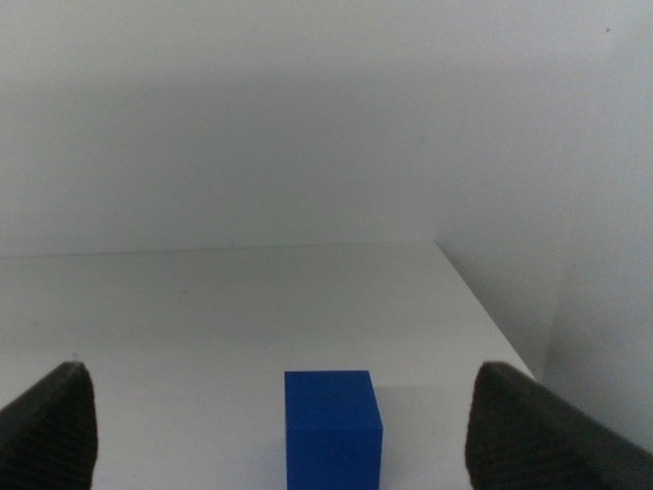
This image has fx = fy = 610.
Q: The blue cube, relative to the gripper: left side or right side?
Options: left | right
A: right
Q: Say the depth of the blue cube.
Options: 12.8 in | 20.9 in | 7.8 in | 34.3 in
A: 12.8 in
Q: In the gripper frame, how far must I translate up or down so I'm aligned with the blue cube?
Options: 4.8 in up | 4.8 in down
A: 4.8 in down
